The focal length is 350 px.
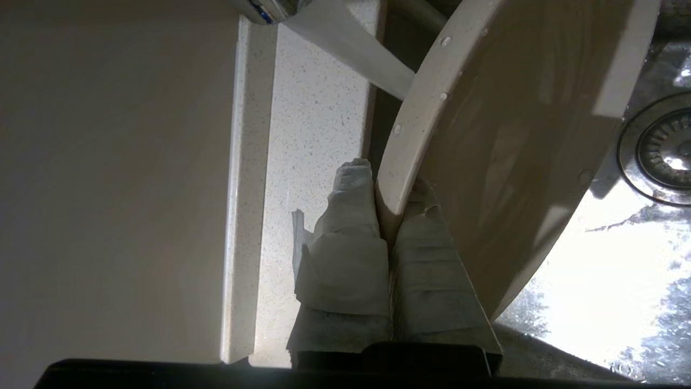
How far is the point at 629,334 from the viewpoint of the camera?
14.92 inches

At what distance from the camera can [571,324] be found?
41.5cm

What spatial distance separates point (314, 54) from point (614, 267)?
40.4 cm

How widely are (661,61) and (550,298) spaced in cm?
28.5

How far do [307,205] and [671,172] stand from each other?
0.378 meters

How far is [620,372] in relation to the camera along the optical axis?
38.6 cm

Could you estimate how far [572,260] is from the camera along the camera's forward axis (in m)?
0.417

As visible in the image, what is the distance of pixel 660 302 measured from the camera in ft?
1.198

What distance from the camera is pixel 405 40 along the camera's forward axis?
35.0 centimetres

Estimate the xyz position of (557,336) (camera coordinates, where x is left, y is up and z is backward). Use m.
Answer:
(-0.257, -0.173, -0.423)

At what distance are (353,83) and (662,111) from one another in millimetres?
323

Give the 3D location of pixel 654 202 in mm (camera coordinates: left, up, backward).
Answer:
(-327, -8, -368)

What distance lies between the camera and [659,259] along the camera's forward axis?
366mm

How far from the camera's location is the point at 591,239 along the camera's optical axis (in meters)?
0.404
